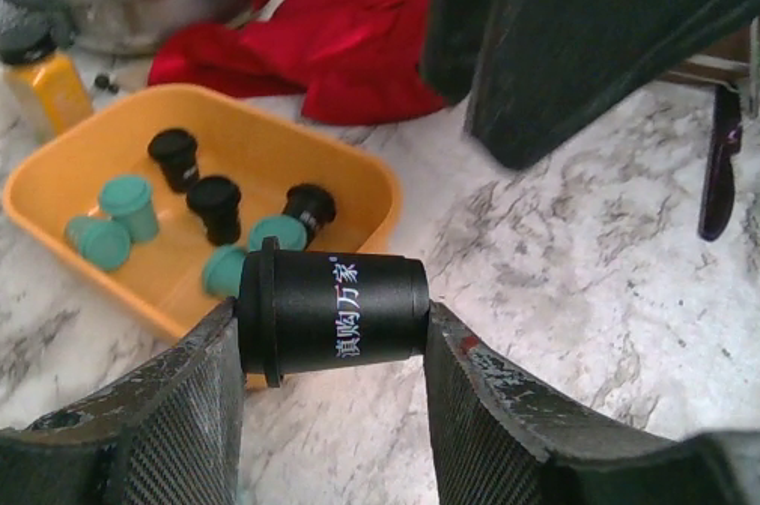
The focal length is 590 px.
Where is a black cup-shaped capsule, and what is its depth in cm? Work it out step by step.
Pixel: (214, 199)
Endpoints: (213, 176), (213, 244)
Size in pixels = 244 - 176 = 68 px
Real size ≈ 4.6 cm
Depth = focal length × real size / size in pixels = 590 × 4.6 / 68 = 39.9 cm
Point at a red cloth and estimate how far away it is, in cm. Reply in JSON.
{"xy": [340, 44], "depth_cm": 55.7}
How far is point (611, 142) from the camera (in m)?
0.462
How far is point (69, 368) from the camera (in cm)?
35.5
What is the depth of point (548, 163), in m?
0.451
